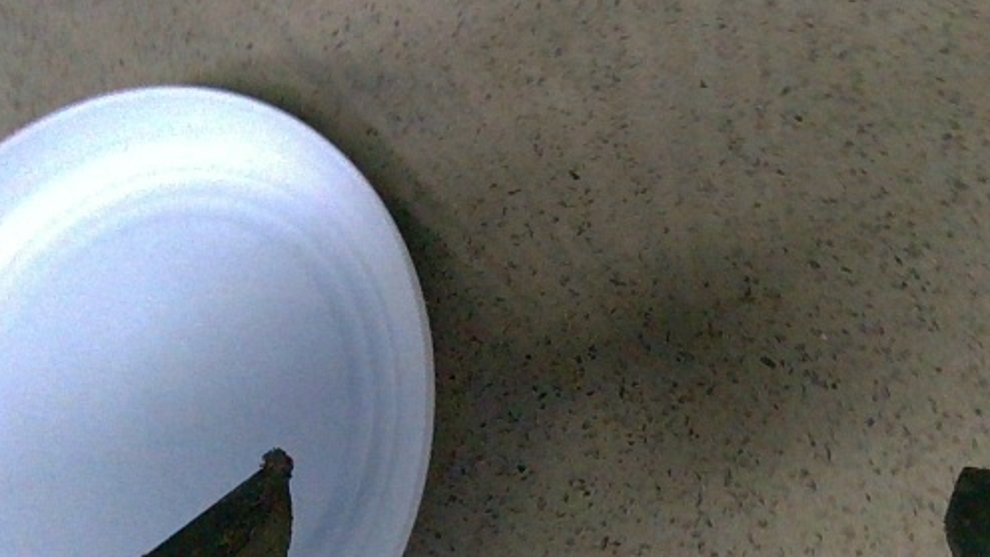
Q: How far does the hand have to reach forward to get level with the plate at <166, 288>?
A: About 16.8 cm.
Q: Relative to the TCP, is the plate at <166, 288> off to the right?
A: No.
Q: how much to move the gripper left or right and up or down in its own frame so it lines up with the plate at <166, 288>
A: 14.1 cm to the left, 6.2 cm down.
